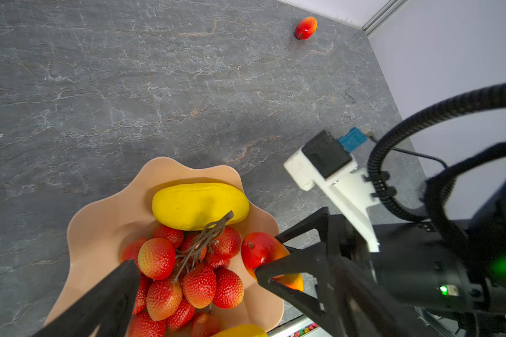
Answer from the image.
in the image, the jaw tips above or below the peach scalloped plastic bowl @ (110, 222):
Below.
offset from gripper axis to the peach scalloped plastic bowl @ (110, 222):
13.8 cm to the left, then 7.6 cm down.
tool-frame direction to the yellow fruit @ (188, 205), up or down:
Down.
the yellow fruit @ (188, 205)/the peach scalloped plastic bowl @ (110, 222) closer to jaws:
The yellow fruit.
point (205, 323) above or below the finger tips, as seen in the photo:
Below.
